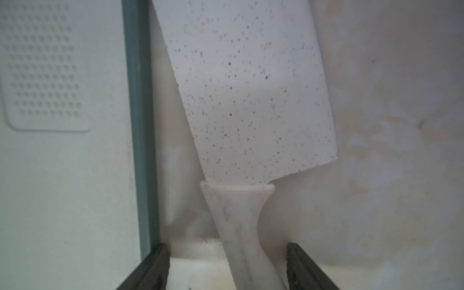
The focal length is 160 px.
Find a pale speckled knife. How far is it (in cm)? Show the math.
Location: (250, 100)
Opposite edges: (197, 150), (331, 115)
Size in the image = √((331 - 197)² + (150 - 115)²) = 138 px
Actual size ≈ 6.7 cm
Distance from the camera = focal length × actual size / size in the image = 160 × 6.7 / 138 = 7.8 cm
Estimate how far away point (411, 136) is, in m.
0.083
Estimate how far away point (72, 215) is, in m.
0.094
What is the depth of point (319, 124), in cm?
7.7
